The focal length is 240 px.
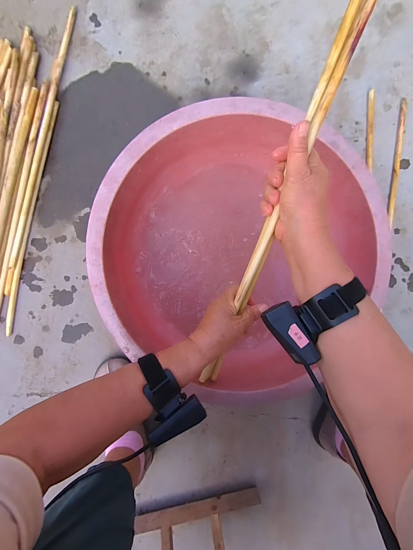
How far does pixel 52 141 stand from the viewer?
1.568 feet

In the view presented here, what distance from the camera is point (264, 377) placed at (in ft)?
1.374

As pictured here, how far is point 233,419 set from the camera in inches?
20.77

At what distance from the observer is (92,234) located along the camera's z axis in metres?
0.370

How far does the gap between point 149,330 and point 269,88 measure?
549 mm

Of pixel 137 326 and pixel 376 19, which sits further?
pixel 376 19

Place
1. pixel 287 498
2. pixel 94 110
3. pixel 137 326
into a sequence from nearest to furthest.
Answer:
1. pixel 137 326
2. pixel 94 110
3. pixel 287 498

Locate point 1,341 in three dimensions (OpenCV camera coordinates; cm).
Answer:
(-42.8, 13.9, 49.7)

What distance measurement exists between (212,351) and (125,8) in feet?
2.160

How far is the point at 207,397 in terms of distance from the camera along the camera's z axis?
0.388 metres

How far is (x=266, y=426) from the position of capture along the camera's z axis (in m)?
0.526

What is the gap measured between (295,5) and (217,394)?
30.23 inches

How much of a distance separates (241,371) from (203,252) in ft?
0.777

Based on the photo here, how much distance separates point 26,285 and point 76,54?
0.471m

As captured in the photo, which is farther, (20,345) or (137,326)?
(20,345)

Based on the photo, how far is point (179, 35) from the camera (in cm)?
47.3

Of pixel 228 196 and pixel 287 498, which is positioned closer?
pixel 228 196

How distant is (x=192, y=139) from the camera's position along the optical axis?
1.313 feet

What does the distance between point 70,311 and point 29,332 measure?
0.320 feet

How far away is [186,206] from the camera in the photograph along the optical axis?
1.573 feet

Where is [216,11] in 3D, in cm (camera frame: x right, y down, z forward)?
(2.1, -52.6, 47.3)

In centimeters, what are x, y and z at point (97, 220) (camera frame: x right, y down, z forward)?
(-17.0, -8.4, 36.8)

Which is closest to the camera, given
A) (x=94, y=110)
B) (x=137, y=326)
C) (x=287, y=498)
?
(x=137, y=326)
